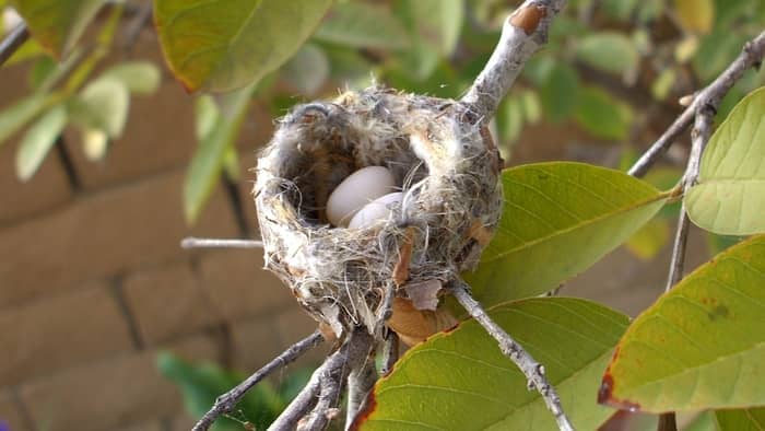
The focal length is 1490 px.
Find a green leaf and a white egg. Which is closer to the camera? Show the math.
Green leaf: at (558, 225), depth ≈ 22.6 cm
White egg: at (357, 193), depth ≈ 26.7 cm
Compare the depths: 22.6 < 26.7
Closer to the camera: green leaf
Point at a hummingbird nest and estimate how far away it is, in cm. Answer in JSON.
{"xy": [413, 226], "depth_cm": 22.5}
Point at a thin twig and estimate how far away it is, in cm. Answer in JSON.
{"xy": [220, 243], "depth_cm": 22.9}
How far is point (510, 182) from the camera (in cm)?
23.0
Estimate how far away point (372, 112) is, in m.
0.262
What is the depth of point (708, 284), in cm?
19.3
